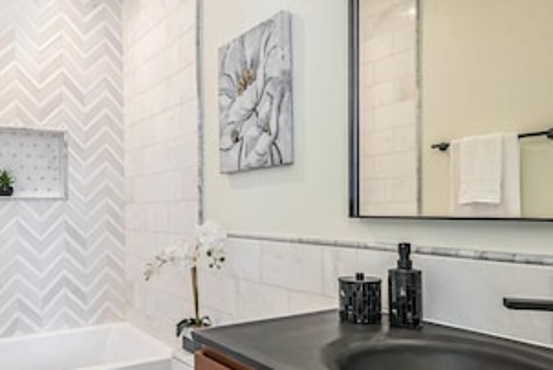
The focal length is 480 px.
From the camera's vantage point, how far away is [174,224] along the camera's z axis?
2416mm

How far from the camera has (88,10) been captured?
2.87 metres

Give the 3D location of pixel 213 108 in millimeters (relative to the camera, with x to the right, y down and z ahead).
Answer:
(-302, -338, 2141)

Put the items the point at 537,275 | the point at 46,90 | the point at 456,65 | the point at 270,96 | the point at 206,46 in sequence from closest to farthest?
the point at 537,275 < the point at 456,65 < the point at 270,96 < the point at 206,46 < the point at 46,90

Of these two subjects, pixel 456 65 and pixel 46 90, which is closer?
pixel 456 65

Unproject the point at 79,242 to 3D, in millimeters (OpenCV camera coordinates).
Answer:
(-1239, 360, 2799)

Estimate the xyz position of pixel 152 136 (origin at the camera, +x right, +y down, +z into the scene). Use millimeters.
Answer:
(-718, -273, 2638)

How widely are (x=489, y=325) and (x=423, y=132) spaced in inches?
19.5

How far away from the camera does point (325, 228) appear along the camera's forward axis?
1575 millimetres

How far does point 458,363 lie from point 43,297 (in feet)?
7.80

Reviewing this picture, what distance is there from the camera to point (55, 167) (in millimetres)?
2786

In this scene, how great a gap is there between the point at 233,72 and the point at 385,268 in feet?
3.35

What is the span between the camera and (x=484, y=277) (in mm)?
1179

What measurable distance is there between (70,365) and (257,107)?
6.49 feet

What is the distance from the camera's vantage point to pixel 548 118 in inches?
44.4

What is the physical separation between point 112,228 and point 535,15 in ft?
8.13

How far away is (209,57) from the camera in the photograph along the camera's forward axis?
2163 mm

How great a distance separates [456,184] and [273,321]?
0.56 metres

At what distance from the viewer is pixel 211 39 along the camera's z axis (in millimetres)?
2150

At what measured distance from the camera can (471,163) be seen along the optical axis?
124cm

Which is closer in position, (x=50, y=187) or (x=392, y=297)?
(x=392, y=297)

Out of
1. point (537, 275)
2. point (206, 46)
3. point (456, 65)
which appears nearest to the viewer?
point (537, 275)
